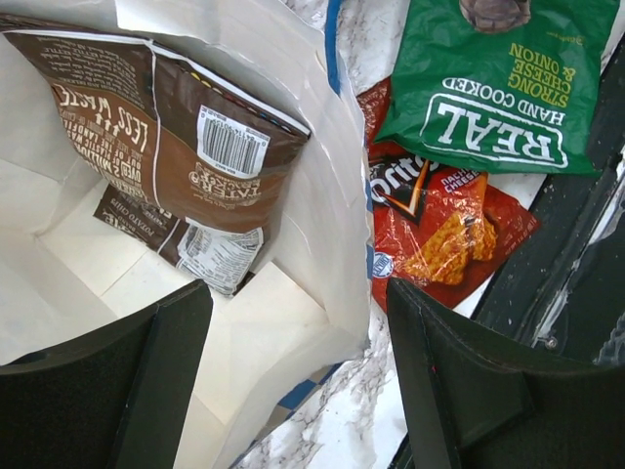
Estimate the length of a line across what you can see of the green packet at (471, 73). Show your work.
Actual size ≈ 19.0 cm
Endpoints: (396, 63), (597, 92)
Apparent size = √((597 - 396)² + (92 - 63)²) = 203 px
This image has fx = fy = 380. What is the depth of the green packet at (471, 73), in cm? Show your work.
Distance from the camera = focal length · actual size / apparent size = 380 · 19.0 / 203 = 35.6 cm
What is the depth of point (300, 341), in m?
0.38
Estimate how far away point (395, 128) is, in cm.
34.2
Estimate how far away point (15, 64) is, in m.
0.21
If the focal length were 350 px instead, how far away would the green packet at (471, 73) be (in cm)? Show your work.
Distance from the camera = focal length · actual size / apparent size = 350 · 19.0 / 203 = 32.8 cm
